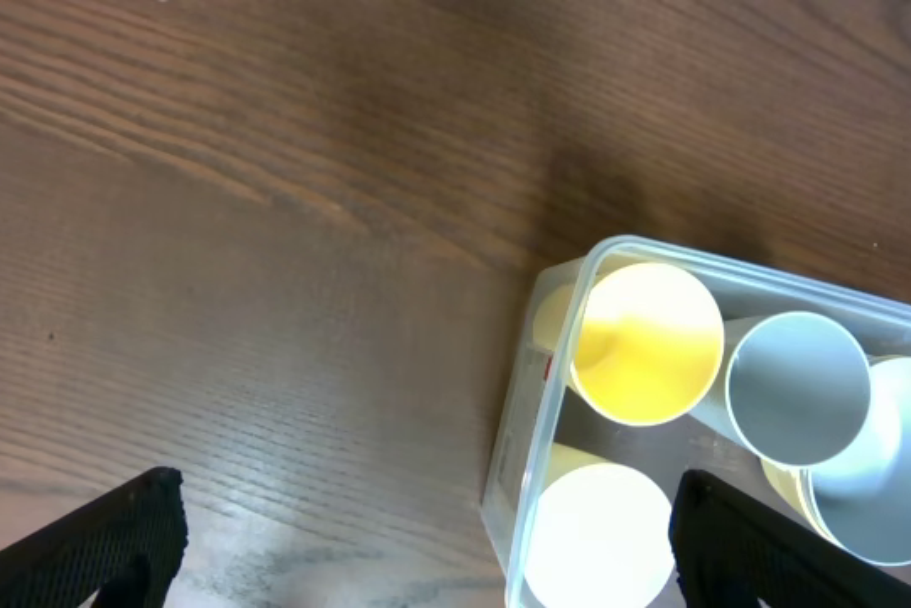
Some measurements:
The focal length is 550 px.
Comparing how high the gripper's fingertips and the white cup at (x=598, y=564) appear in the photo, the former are higher.
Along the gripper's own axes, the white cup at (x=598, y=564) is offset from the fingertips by 0.082 m right, 0.147 m down and 0.103 m forward.
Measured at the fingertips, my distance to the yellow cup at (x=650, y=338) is 0.244 m.
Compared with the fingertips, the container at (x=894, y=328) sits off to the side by 0.238 m right.
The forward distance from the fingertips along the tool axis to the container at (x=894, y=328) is 0.169 m.
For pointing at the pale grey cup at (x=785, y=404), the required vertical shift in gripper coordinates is down.
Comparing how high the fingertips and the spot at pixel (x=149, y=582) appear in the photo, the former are higher.
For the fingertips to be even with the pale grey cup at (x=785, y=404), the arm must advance 0.173 m.
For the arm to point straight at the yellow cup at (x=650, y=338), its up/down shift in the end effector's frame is 0.078 m down.
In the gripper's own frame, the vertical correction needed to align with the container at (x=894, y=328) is 0.058 m down.
